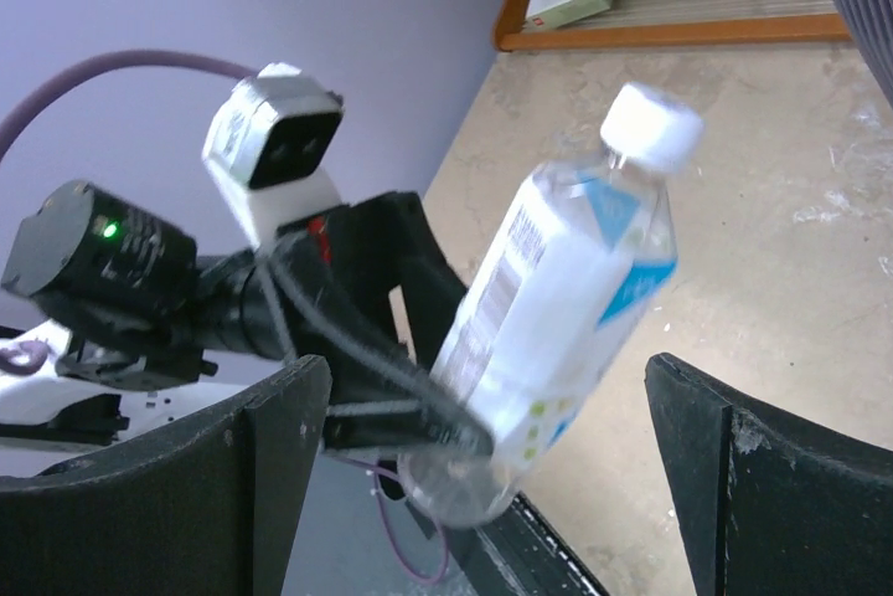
Q: What gripper opening do I need for the white cap?
(A) 4 millimeters (B) 8 millimeters (C) 16 millimeters (D) 29 millimeters
A: D
Q: Please report the distance between the lens and the bottle.
(A) 102 millimeters (B) 289 millimeters (C) 60 millimeters (D) 172 millimeters
A: D
